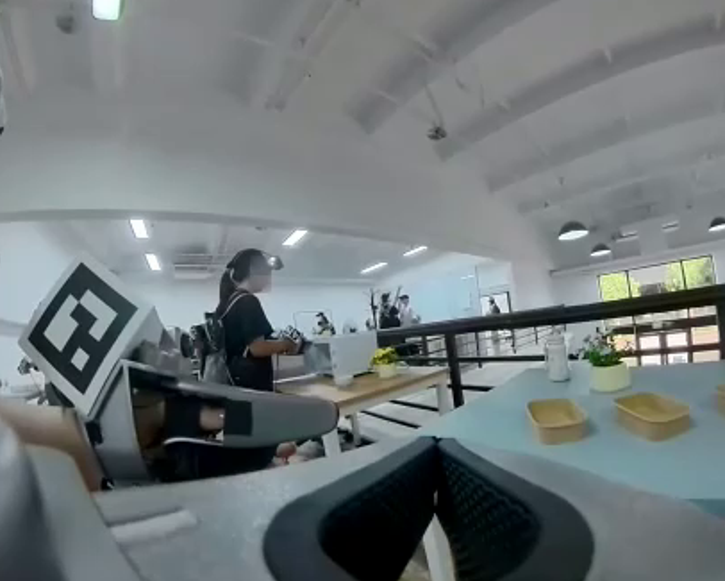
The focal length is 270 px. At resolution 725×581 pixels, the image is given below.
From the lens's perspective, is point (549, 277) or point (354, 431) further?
point (549, 277)

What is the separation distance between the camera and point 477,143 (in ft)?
12.03

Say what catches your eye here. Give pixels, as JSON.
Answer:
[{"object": "containers", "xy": [654, 413]}]

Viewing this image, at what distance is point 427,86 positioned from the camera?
2.48 m

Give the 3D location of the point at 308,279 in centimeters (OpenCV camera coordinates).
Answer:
(-110.8, -21.7, 564.1)

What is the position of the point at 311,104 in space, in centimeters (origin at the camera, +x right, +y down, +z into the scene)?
(-68.3, -210.0, 285.8)

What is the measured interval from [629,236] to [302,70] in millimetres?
6545

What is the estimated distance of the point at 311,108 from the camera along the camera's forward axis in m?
2.91

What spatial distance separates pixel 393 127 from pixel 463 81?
3.566 feet

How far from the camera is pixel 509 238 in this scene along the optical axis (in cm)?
496.4

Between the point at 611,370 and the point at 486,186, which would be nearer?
the point at 611,370

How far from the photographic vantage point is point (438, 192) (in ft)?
13.43

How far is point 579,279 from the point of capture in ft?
16.25

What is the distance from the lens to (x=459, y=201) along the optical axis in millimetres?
4320

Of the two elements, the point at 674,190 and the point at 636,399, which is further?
the point at 674,190

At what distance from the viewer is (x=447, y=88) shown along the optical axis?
2.63 metres

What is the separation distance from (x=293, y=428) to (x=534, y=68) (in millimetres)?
3916

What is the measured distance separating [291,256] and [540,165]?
4.96 metres
